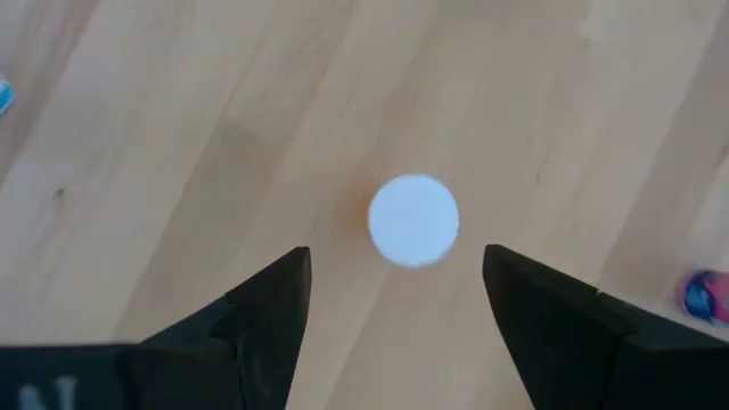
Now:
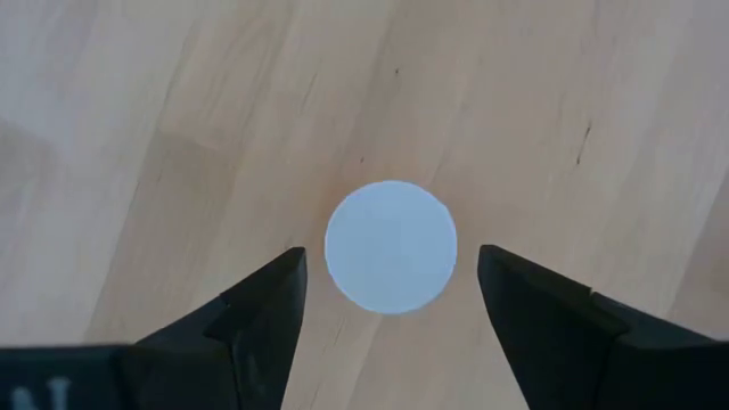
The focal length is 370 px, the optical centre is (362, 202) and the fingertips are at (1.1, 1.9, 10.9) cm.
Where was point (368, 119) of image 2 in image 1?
[389, 128]
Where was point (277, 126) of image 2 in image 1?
[319, 126]
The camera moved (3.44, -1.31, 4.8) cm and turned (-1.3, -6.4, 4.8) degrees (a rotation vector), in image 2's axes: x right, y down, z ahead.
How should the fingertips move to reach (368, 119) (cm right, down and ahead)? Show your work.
Same point in image 1: (389, 128)
Lens distortion: small
Without the rotation = (389, 128) rotated by (1.3, 6.4, -4.8) degrees = (424, 114)
Shift in x = 424 - 368 = 56 px
Pixels from centre = 424 - 362 = 62 px
Depth = (focal length · move right - pixels from centre · move ahead) / shift = (370 · 3.44 - 62 · 4.8) / 56 = (1272.8 - 297.6) / 56 = 975.2 / 56 = 17.4 cm
Right of the camera = (x - centre x) · depth / focal length = (368 - 362) · 17.4 / 370 = 0.3 cm
Down from the camera = (y - centre y) · depth / focal length = (119 - 202) · 17.4 / 370 = -3.9 cm
Offset = (right, down, depth) - fingertips = (0.3, -3.9, 17.4) - (1.1, 1.9, 10.9) = (-0.8, -5.8, 6.5) cm
Between the fingers? no
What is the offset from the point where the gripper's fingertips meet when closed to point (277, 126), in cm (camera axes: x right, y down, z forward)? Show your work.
Same point in image 1: (319, 126)
Lens distortion: small
Without the rotation = (319, 126) rotated by (1.3, 6.4, -4.8) degrees = (354, 120)
Shift in x = 354 - 277 = 77 px
Pixels from centre = 354 - 362 = -8 px
Depth = (focal length · move right - pixels from centre · move ahead) / shift = (370 · 3.44 - (-8) · 4.8) / 77 = (1272.8 - (-38.4)) / 77 = 1311.2 / 77 = 17.0 cm
Right of the camera = (x - centre x) · depth / focal length = (277 - 362) · 17.0 / 370 = -3.9 cm
Down from the camera = (y - centre y) · depth / focal length = (126 - 202) · 17.0 / 370 = -3.5 cm
Offset = (right, down, depth) - fingertips = (-3.9, -3.5, 17.0) - (1.1, 1.9, 10.9) = (-5.0, -5.4, 6.1) cm
Between the fingers? no
